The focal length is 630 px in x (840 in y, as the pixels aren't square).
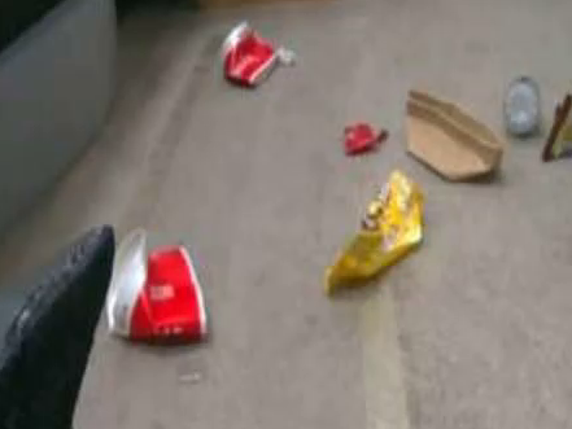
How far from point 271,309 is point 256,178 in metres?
0.28

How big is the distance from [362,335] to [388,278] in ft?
0.31

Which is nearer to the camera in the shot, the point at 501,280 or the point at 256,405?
the point at 256,405

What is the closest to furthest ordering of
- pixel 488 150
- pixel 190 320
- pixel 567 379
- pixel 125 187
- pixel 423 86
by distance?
pixel 567 379
pixel 190 320
pixel 488 150
pixel 125 187
pixel 423 86

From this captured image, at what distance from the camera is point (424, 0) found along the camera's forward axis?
5.391 feet

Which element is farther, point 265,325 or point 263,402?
point 265,325

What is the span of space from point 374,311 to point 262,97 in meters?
0.58

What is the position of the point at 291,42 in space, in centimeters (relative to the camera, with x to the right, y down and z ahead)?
(1.4, -29.5, 147.6)

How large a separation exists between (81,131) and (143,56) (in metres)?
0.40

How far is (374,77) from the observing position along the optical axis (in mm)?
1262

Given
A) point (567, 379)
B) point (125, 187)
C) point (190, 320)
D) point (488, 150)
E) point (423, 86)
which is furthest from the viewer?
point (423, 86)

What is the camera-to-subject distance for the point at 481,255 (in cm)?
78.1

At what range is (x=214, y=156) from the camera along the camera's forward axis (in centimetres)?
105.7

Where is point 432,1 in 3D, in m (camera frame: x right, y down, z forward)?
(0.373, -0.403, 1.618)

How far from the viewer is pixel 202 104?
1231mm

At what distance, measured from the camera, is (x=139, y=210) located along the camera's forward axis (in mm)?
940

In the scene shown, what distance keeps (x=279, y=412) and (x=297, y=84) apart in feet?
2.42

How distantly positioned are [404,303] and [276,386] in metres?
0.17

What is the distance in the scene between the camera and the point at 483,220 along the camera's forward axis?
0.84 m

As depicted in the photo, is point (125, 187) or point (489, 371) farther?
point (125, 187)

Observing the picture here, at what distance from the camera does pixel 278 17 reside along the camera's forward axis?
1.63m

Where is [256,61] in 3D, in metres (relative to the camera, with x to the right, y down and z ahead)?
(-0.059, -0.233, 1.317)

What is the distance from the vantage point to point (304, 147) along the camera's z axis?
1.05m
